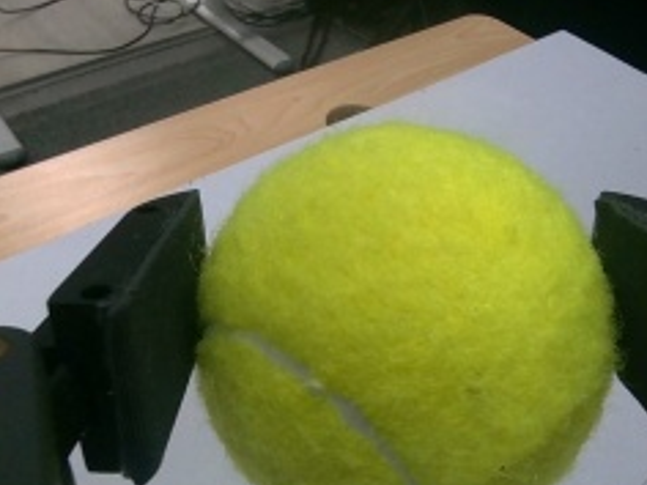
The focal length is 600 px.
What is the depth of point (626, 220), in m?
0.10
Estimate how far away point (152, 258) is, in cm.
8.6
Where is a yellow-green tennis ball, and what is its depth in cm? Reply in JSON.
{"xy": [404, 349], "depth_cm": 8.1}
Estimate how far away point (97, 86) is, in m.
1.66
